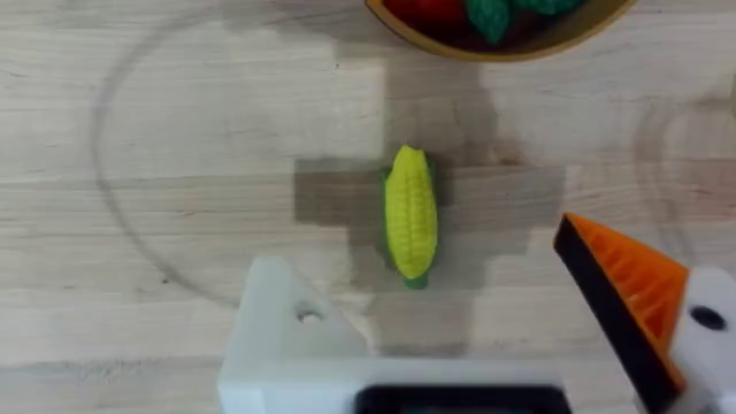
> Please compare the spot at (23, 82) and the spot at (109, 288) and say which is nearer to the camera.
spot at (23, 82)
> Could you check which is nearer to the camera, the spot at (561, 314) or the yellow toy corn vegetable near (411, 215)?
yellow toy corn vegetable near (411, 215)
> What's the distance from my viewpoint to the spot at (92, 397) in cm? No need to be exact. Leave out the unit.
33
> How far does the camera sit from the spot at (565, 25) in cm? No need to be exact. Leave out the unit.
18
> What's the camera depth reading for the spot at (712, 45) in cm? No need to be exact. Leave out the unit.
26
